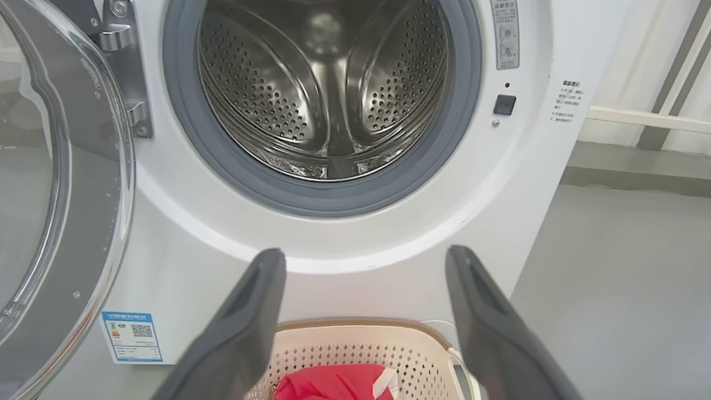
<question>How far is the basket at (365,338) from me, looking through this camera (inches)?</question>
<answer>About 23.0 in</answer>
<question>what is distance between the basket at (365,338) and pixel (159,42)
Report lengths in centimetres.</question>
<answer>About 44.7 cm</answer>
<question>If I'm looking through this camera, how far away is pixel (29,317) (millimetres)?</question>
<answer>About 301 mm</answer>
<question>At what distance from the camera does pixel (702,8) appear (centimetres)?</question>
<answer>About 127.7 cm</answer>
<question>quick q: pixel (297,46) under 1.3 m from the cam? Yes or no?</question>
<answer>Yes</answer>
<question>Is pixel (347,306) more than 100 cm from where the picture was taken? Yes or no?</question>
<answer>No</answer>
